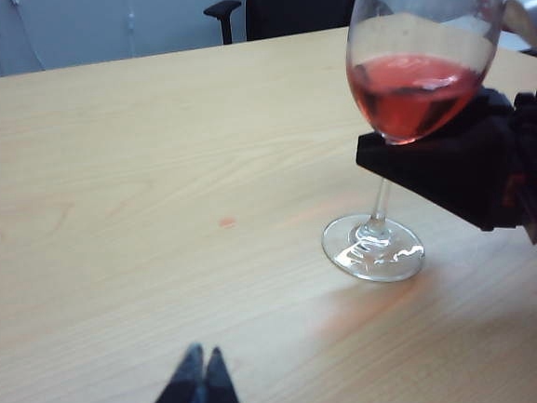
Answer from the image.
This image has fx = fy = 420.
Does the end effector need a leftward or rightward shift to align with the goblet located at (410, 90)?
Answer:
Right
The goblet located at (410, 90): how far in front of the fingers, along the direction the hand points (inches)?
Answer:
5.3 inches
